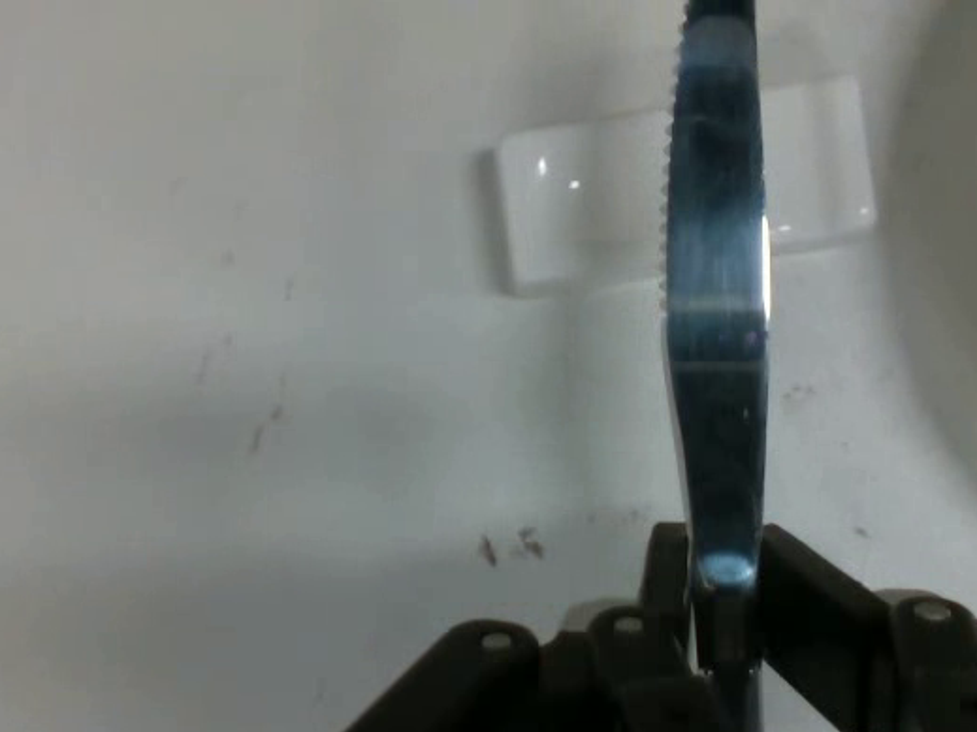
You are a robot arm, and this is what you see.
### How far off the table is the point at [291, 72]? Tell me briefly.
It's 0.0 centimeters up.

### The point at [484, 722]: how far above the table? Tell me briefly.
It's 10.8 centimeters up.

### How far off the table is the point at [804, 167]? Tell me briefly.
It's 1.6 centimeters up.

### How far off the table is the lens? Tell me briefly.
It's 24.1 centimeters up.

